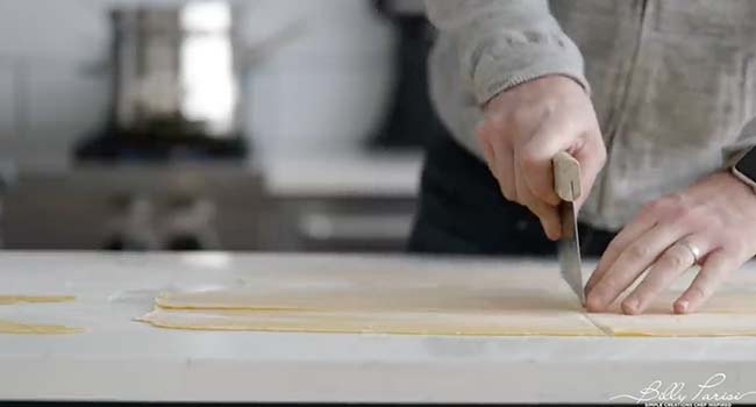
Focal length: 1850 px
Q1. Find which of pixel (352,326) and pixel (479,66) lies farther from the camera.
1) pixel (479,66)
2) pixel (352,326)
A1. 1)

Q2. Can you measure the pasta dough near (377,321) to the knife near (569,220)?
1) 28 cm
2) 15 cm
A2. 1)

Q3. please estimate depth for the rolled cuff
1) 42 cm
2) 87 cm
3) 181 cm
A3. 3)

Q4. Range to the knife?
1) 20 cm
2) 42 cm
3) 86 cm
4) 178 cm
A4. 4)

